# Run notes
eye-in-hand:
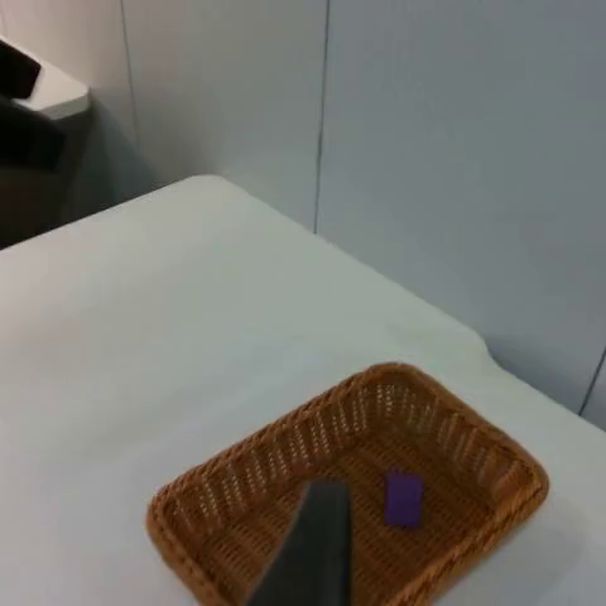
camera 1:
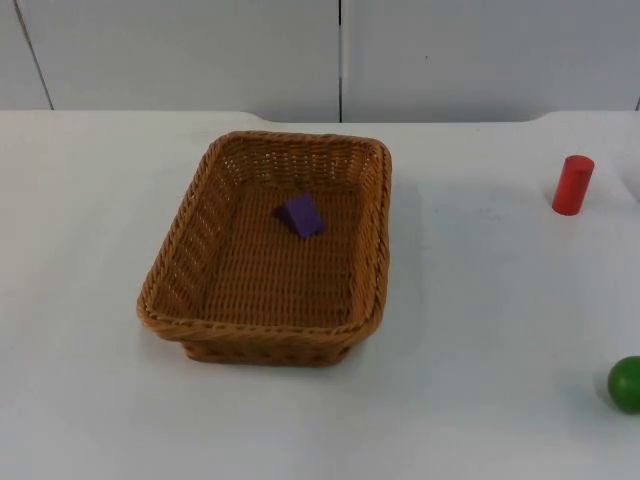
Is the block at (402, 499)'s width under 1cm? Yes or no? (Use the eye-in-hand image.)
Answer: no
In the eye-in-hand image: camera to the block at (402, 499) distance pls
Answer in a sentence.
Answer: From the lens, the block at (402, 499) is about 65.6cm away.
